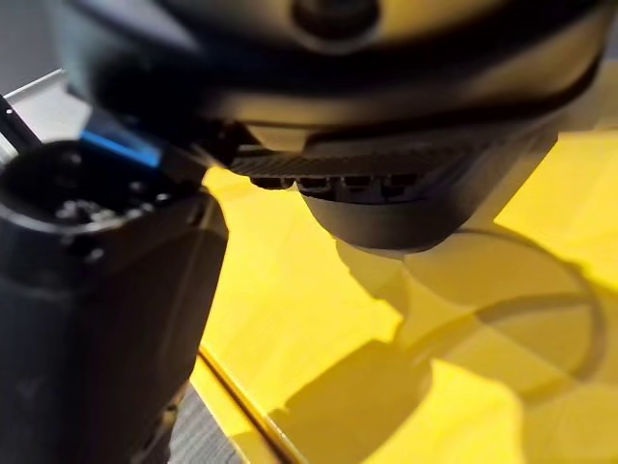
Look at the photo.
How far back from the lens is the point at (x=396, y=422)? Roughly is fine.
113mm

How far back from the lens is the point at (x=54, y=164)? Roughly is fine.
46mm

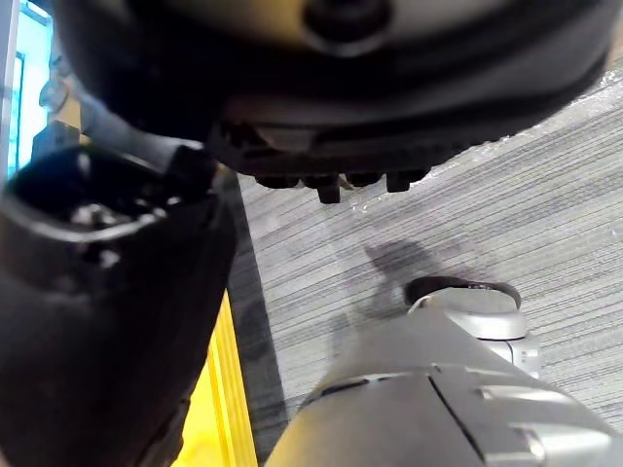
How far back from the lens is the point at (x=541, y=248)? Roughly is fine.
520mm

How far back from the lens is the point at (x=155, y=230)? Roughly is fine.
49mm

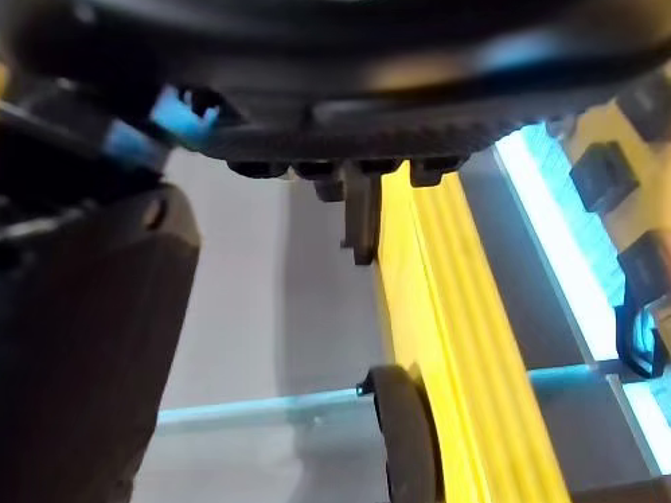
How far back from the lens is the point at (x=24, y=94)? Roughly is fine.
54mm

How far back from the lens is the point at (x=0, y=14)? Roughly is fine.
47mm

